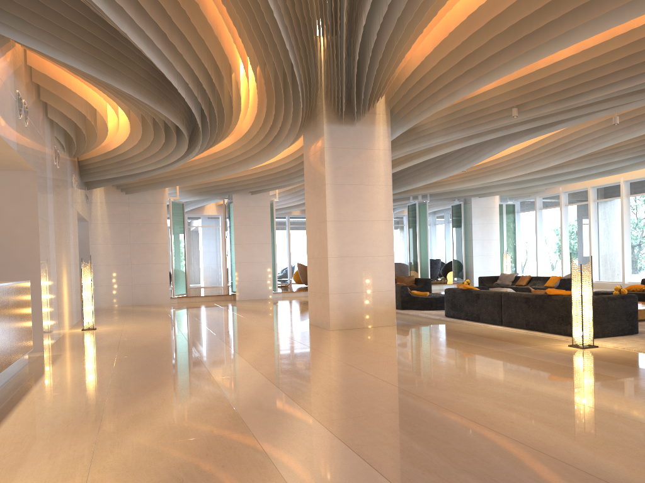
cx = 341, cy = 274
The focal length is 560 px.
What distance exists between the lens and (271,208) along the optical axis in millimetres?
19571

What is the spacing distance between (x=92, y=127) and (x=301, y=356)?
26.9 feet

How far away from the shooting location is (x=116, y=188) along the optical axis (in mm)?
17502

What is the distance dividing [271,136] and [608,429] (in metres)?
9.00

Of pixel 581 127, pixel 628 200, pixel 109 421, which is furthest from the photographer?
pixel 628 200

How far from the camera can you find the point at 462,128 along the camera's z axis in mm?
10398

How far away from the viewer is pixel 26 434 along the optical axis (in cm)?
399

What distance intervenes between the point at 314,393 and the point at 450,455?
1891 millimetres

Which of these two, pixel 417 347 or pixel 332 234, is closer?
pixel 417 347

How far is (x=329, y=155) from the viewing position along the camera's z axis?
9.51 meters

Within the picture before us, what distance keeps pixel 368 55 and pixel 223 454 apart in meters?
5.15

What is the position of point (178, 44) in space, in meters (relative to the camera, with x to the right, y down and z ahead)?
(-1.88, -2.65, 6.45)

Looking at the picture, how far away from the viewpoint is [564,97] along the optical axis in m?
8.59

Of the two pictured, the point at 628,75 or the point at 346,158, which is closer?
the point at 628,75

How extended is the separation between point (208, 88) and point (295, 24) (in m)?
2.58

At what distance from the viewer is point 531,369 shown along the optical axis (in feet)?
18.8

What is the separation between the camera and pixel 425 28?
23.4 ft

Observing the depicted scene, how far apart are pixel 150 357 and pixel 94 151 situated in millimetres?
8277

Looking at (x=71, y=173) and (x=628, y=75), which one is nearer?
(x=628, y=75)

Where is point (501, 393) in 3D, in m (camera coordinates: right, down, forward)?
(1.36, 1.02, 4.76)

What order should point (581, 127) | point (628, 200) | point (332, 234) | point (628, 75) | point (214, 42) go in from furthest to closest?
1. point (628, 200)
2. point (581, 127)
3. point (332, 234)
4. point (628, 75)
5. point (214, 42)

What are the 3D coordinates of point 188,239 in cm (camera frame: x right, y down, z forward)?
(-694, -153, 2521)

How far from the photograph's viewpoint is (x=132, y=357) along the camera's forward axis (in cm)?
730
